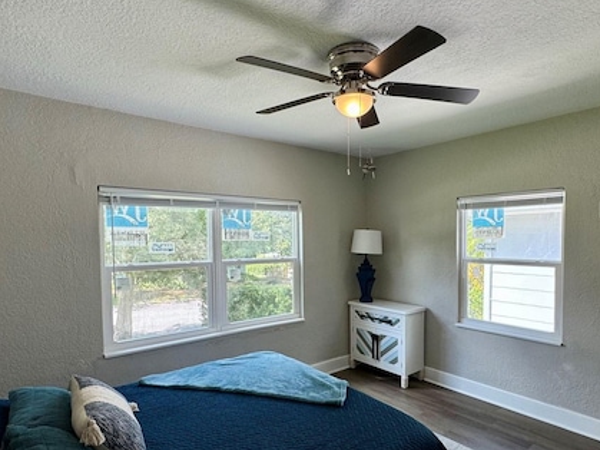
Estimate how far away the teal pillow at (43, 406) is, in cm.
156.1
